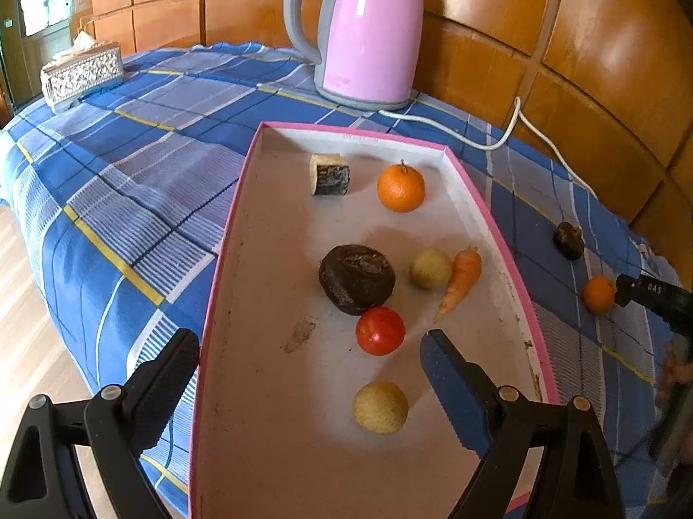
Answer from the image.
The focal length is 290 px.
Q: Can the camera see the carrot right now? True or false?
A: True
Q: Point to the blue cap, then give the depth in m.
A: I can't find the blue cap in this picture.
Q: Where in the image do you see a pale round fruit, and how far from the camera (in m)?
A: (430, 268), 0.170 m
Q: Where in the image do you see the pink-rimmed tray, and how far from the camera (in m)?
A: (477, 197), 0.213 m
